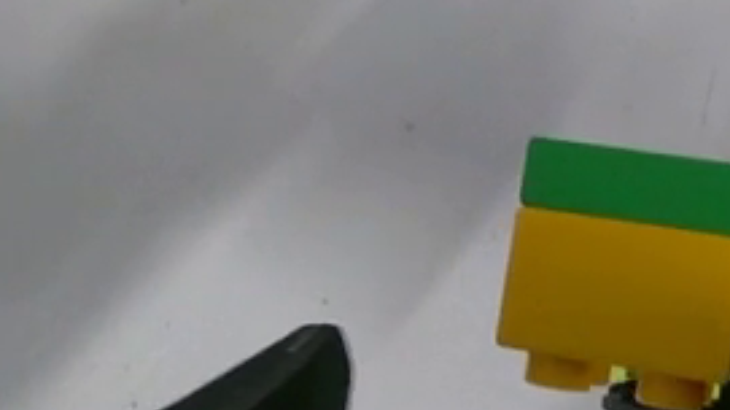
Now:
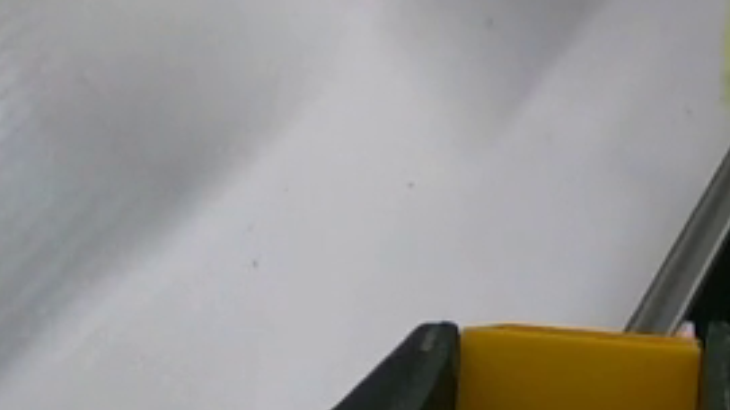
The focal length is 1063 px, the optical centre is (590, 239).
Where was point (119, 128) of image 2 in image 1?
out of view
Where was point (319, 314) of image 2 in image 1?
out of view
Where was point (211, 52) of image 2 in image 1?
[59, 189]
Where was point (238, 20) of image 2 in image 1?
[91, 152]
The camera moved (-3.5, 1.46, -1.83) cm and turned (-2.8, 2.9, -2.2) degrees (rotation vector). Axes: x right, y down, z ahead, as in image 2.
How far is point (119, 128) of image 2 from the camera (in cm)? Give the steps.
In image 1: out of view, so can't triangulate
Depth ≈ 20.0 cm
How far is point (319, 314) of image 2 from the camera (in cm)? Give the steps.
In image 1: out of view, so can't triangulate
Depth ≈ 27.0 cm
